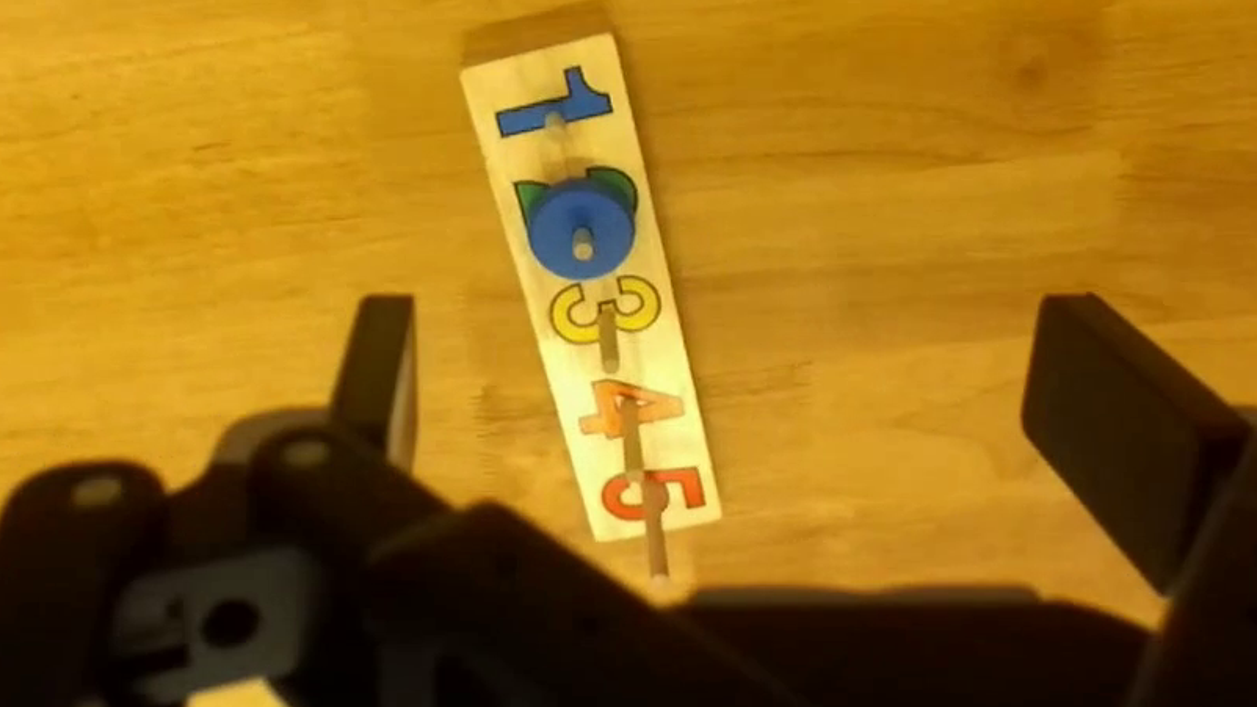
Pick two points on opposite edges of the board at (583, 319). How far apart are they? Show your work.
Actual span ~ 5.4 cm
Opposite edges: (532, 332), (672, 297)
Span in the image = sqrt((672 - 532)**2 + (332 - 297)**2) = 144 px
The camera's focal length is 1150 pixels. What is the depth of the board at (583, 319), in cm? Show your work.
Distance = focal length * actual span / span in the image = 1150 * 5.4 / 144 = 43.1 cm
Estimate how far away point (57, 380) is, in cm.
45.7
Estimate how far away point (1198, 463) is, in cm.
12.5
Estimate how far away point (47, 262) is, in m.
0.433
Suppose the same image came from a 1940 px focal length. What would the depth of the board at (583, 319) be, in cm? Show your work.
Distance = focal length * actual span / span in the image = 1940 * 5.4 / 144 = 72.8 cm
